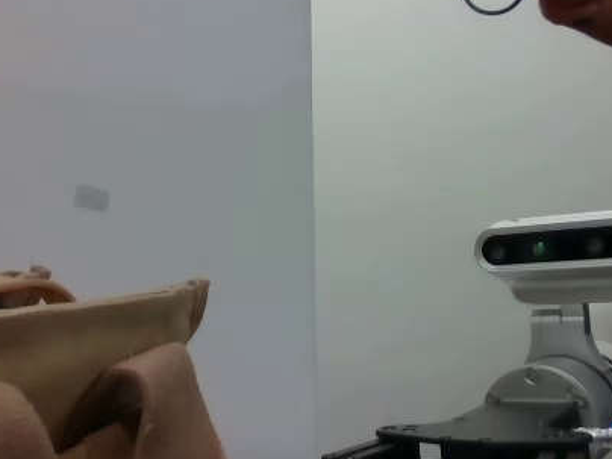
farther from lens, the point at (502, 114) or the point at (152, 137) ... the point at (502, 114)
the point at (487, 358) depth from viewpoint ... 7.0 feet
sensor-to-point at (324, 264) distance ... 7.0 feet
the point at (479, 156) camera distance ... 7.0 feet
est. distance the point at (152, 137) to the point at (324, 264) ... 3.9 feet
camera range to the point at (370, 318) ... 7.0 feet
